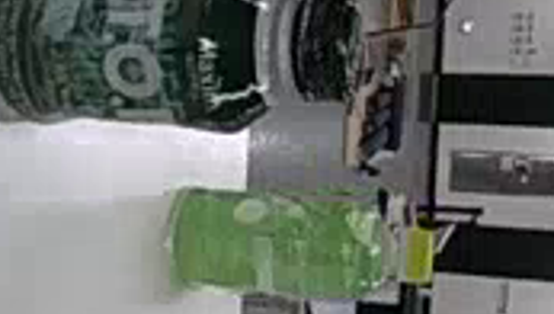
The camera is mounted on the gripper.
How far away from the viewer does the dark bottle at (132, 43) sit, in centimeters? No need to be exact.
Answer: 24cm
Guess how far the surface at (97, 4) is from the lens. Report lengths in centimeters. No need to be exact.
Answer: 24cm
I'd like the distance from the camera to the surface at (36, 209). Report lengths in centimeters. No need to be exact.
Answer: 29cm
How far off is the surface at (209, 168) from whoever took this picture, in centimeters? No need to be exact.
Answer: 47cm
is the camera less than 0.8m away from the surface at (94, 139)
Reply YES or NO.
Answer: YES
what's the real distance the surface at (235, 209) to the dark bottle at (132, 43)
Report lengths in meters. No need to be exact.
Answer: 0.18m
